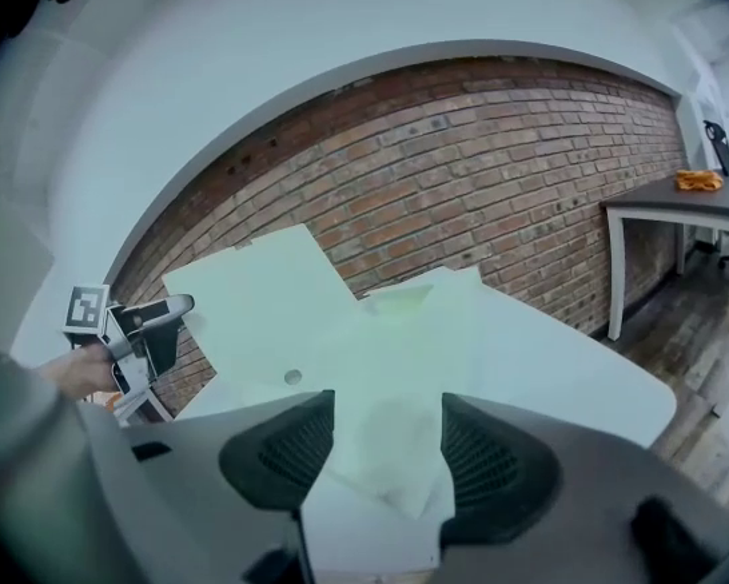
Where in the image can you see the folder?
[393,353]

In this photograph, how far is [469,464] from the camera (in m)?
0.06

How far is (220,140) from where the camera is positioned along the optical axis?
511 mm

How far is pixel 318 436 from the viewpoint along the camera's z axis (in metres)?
0.08

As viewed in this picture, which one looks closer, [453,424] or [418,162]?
[453,424]

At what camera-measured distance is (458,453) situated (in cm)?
6.9

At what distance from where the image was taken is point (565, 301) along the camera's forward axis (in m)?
0.66

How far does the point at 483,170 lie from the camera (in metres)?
0.57

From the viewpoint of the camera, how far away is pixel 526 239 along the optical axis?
0.61 m

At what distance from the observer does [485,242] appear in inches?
24.98

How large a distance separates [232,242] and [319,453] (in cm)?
85.0

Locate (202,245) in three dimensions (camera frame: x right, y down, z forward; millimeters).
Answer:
(-689, -197, 731)

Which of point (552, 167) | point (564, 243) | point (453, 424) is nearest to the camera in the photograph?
point (453, 424)

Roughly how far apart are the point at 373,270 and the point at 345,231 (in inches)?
6.48

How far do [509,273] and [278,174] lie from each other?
0.92 m

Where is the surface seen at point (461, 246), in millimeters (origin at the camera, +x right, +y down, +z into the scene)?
(337, -161, 648)

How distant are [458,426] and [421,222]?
2.154 feet
